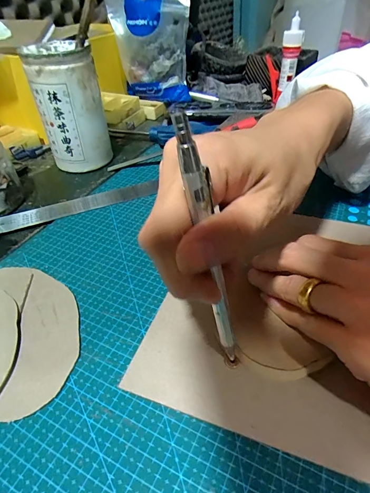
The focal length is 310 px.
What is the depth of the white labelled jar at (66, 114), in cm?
36.3
